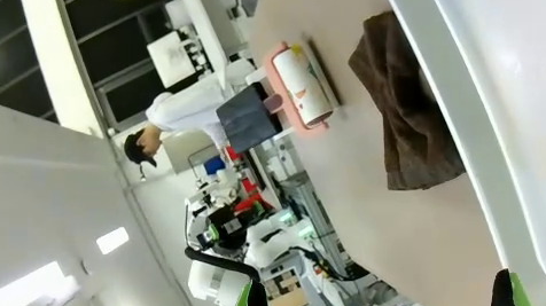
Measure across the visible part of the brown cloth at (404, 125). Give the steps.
Actual size ≈ 15.6 cm
Opposite edges: (364, 31), (430, 187)
Size in the image = √((430 − 364)² + (187 − 31)²) = 169 px
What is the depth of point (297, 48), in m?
0.553
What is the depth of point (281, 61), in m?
0.548
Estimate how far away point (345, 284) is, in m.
2.402
